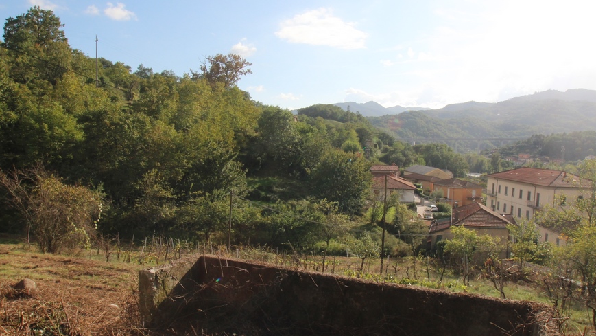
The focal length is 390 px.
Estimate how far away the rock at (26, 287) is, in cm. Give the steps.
Edge pixels: (12, 286), (36, 286)
Actual size ≈ 32.1 cm
Size in pixels = 36 - 12 = 24 px
Depth = focal length * actual size / size in pixels = 390 * 32.1 / 24 = 521.6 cm
